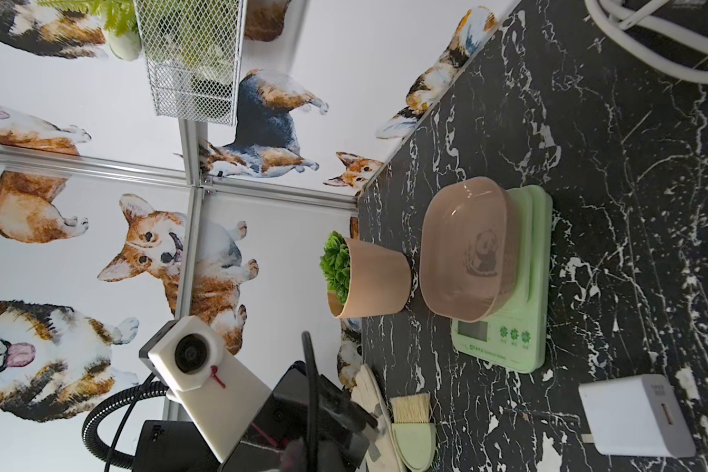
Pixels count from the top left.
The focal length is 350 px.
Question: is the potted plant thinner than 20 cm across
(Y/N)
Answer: Y

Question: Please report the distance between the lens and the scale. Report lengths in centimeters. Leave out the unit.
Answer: 38.9

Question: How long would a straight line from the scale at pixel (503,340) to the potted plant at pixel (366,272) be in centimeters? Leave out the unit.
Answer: 23.9

